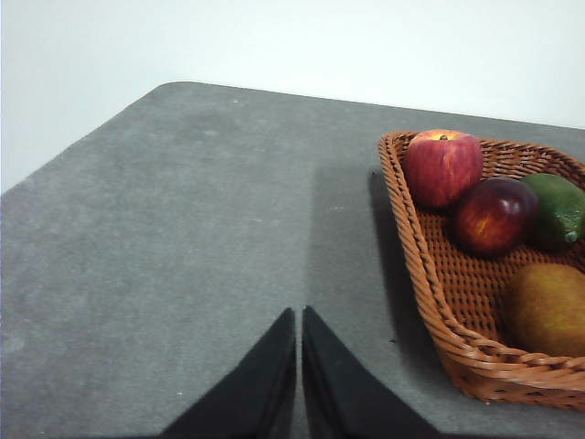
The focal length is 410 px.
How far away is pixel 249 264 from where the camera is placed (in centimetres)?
31.8

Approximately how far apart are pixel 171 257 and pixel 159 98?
0.394 meters

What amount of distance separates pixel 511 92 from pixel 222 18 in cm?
48.4

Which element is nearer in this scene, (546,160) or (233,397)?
(233,397)

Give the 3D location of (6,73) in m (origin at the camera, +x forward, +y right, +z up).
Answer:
(0.683, -0.482, 0.241)

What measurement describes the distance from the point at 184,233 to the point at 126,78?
0.472 metres

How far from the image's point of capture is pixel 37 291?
274 mm

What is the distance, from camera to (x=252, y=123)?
1.895ft

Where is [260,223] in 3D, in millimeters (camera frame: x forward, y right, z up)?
(367, -34, -3)

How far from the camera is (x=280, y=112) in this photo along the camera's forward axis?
624 millimetres

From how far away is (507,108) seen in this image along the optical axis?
706 mm

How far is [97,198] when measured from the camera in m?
0.376

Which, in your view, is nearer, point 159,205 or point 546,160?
point 159,205

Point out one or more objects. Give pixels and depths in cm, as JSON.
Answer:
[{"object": "red apple", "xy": [443, 166], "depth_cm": 35.6}, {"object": "dark purple fruit", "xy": [494, 215], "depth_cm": 31.2}, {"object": "green fruit", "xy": [558, 208], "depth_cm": 33.1}, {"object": "brown wicker basket", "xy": [430, 303], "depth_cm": 21.2}, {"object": "golden fruit", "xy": [548, 310], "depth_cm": 24.1}]

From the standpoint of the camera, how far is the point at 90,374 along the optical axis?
0.745 feet

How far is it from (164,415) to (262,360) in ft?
0.496

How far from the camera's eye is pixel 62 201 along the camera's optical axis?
367 millimetres

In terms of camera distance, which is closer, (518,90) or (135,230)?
(135,230)
